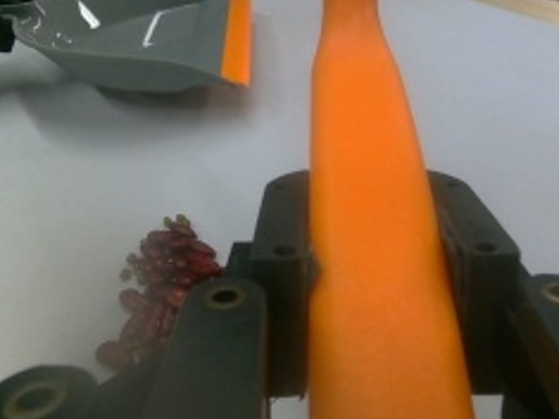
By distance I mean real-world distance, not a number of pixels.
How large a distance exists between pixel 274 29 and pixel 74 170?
21.3cm

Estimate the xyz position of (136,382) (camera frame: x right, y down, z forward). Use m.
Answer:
(-0.018, 0.022, 0.068)

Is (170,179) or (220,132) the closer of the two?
(170,179)

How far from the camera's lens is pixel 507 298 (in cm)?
7.4

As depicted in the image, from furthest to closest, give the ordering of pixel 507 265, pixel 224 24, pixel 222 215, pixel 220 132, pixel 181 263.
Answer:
pixel 224 24, pixel 220 132, pixel 222 215, pixel 181 263, pixel 507 265

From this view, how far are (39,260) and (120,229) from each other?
0.037 metres

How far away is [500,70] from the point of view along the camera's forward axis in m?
0.332

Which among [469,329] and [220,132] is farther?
[220,132]

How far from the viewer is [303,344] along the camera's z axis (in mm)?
79

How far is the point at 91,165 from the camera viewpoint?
29.9 centimetres

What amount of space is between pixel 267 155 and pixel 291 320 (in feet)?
0.701

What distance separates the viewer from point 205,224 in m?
0.249

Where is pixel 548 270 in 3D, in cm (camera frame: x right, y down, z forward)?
(10.9, 2.5, 20.4)

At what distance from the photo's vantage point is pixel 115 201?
0.889 feet

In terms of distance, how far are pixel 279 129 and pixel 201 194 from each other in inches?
2.66

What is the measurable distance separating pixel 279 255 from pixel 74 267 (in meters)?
0.182

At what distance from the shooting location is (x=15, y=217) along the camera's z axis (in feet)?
0.888

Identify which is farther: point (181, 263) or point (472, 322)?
point (181, 263)

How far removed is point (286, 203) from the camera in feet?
0.313

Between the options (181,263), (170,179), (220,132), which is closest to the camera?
(181,263)

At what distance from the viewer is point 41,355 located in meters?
0.204

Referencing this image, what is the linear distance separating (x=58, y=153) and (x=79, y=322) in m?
0.135

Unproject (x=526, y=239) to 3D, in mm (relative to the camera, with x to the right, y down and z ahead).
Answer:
(107, 13, 218)
